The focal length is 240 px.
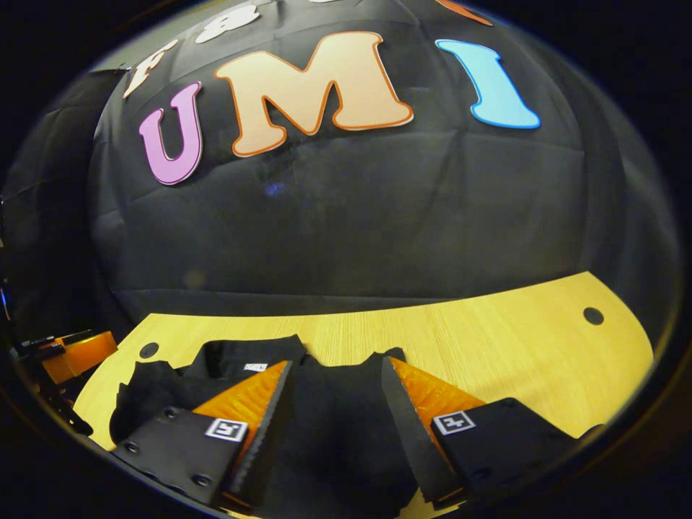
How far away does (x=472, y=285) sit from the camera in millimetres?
442

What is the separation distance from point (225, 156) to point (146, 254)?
1.464 feet

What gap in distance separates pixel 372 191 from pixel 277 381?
1.307 feet

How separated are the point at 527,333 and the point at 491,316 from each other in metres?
0.068

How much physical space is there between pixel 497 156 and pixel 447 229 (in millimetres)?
206

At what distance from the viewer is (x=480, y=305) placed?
329mm

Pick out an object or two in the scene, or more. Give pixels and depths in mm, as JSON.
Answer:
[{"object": "table", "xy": [486, 345], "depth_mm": 249}, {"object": "black garment", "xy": [335, 432], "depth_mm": 158}]

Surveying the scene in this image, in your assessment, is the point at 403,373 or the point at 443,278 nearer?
the point at 403,373

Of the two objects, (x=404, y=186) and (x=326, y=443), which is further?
(x=404, y=186)

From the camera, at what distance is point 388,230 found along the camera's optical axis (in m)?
0.446

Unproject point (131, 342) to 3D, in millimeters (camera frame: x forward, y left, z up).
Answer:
(313, 454, -186)

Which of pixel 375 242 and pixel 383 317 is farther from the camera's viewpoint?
pixel 375 242

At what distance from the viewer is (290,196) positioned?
0.451 m

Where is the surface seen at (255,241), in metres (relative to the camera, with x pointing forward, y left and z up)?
(0.490, 0.194, 0.047)

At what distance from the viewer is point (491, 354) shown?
234 millimetres

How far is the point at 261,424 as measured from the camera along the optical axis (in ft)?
0.207

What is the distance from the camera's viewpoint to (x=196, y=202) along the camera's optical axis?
0.467 m

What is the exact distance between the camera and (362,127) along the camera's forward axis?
0.386 m
